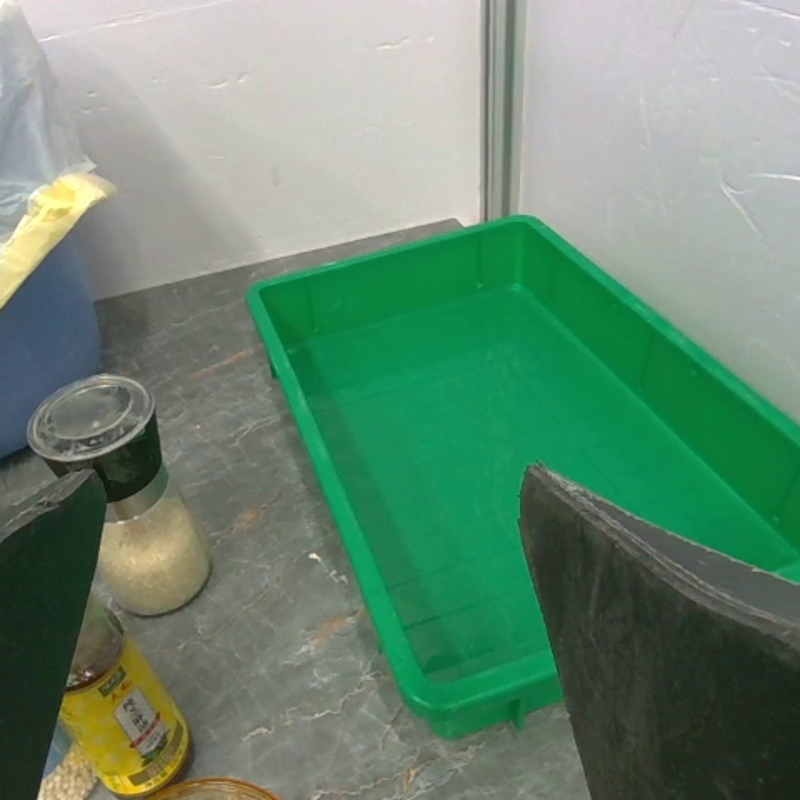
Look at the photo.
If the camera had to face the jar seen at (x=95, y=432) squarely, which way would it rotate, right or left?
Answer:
left
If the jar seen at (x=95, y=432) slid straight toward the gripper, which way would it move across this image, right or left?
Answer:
right
